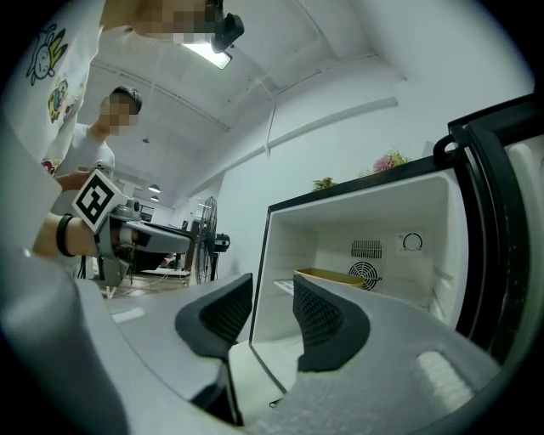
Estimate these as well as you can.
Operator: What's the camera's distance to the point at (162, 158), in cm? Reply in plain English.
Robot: In this image, the depth of the point at (162, 158) is roughly 335.7 cm.
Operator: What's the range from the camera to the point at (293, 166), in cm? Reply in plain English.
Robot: The depth of the point at (293, 166) is 101.4 cm.
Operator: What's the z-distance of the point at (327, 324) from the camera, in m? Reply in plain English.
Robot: The z-distance from the camera to the point at (327, 324) is 0.061 m.
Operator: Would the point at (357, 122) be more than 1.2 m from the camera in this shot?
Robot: no
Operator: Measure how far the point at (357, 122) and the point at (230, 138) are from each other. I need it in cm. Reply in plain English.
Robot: The distance separating the point at (357, 122) and the point at (230, 138) is roughly 218.8 cm.
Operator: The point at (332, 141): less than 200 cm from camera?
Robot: yes
